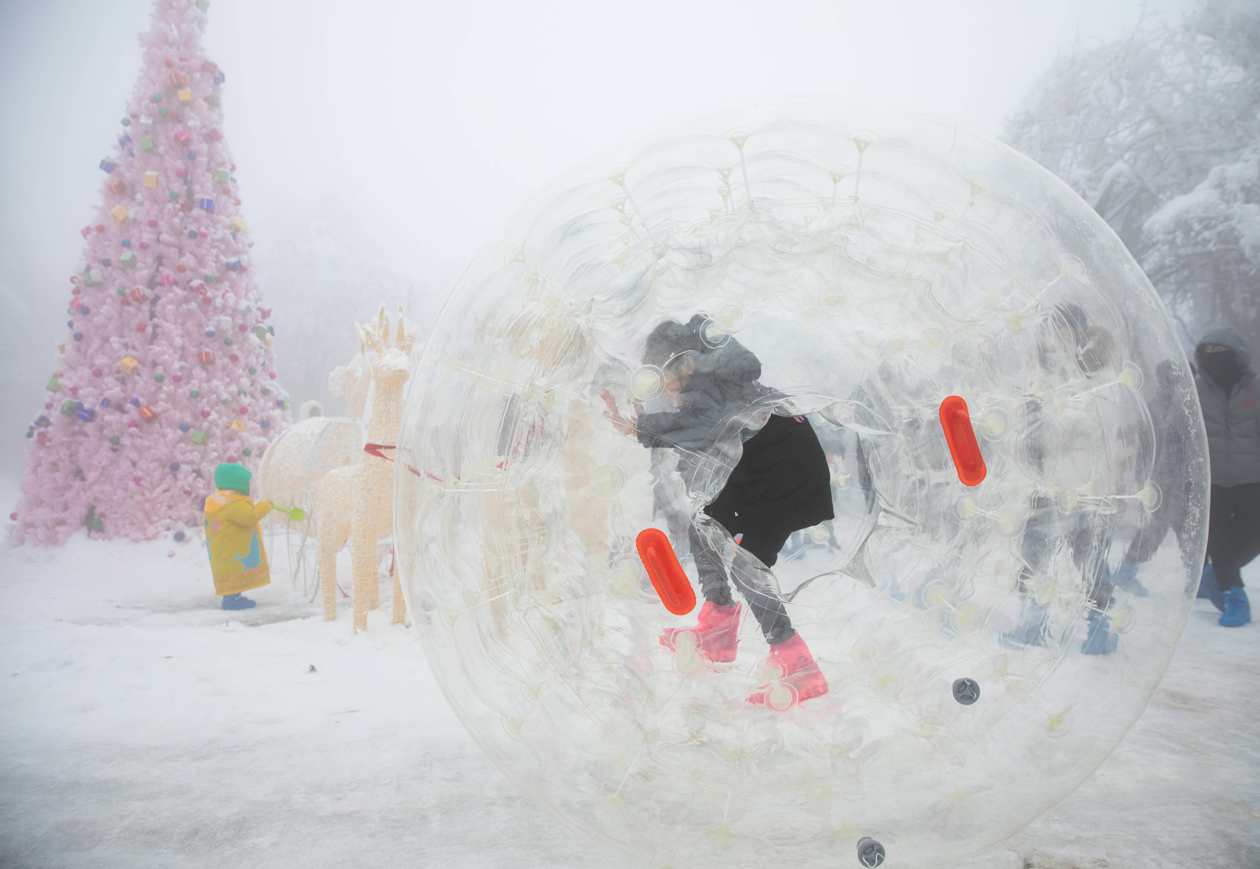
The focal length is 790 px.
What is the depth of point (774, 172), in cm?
236.3
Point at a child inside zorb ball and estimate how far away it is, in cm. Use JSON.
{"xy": [750, 488], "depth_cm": 259.9}
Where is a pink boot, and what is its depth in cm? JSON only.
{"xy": [791, 676], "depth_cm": 226.7}
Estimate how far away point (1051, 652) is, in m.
2.297
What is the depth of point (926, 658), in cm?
228.0
